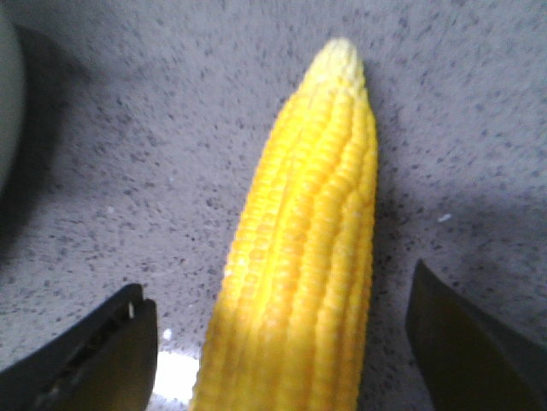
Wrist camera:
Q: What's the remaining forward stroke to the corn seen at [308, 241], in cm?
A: Estimated 2.0 centimetres.
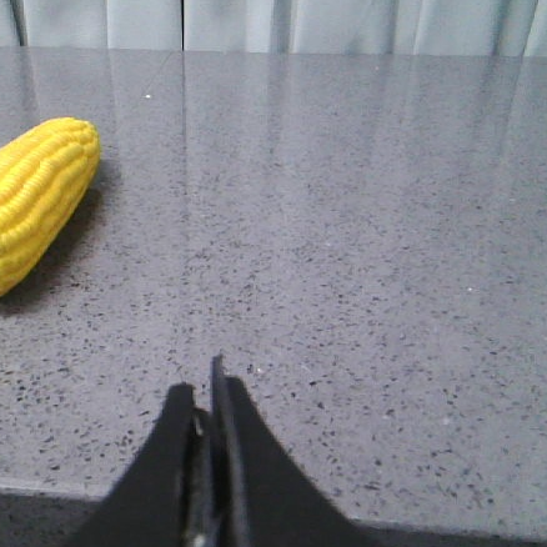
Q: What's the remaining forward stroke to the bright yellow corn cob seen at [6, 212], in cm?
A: Estimated 15.2 centimetres.
